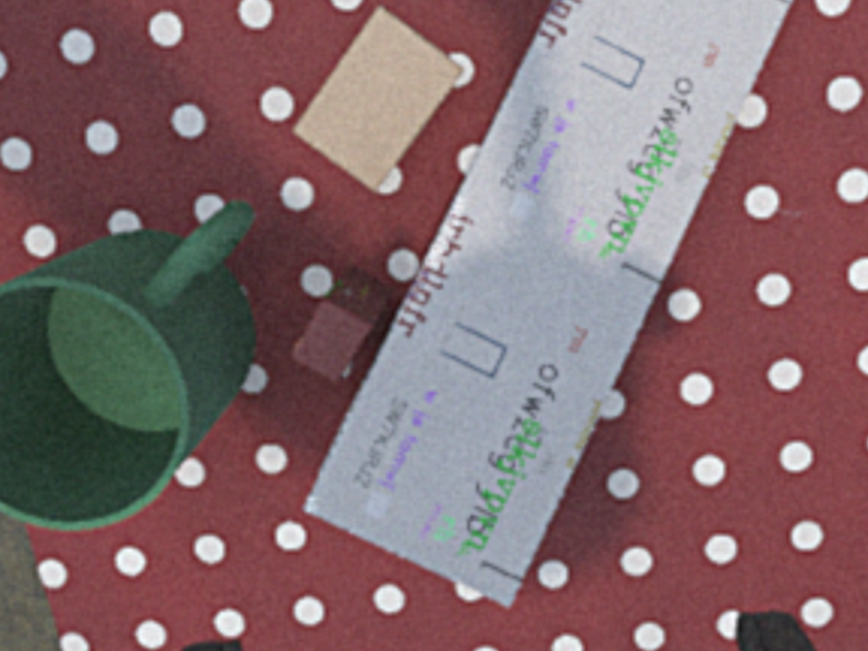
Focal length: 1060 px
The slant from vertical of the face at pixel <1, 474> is 0°.
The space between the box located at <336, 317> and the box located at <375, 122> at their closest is 3.1 cm.
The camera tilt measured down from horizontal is 74°.
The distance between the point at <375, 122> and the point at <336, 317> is 7.9 cm.
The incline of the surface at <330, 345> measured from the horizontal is 0°.
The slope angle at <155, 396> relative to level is 0°.
